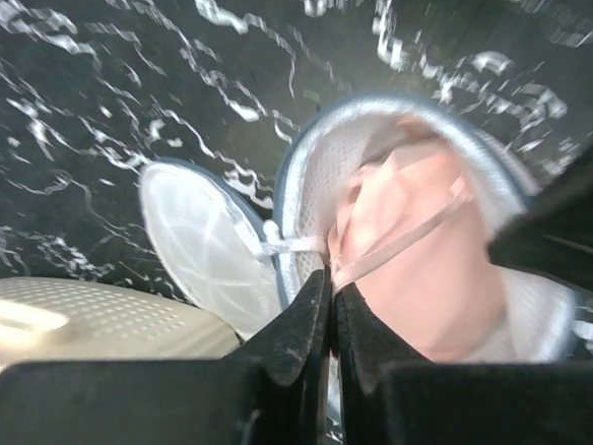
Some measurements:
distant one of the spot at (x=556, y=112), the spot at (x=51, y=37): The spot at (x=51, y=37)
distant one of the spot at (x=66, y=205), the spot at (x=382, y=164): The spot at (x=66, y=205)
distant one of the spot at (x=74, y=264), the spot at (x=466, y=2): The spot at (x=74, y=264)
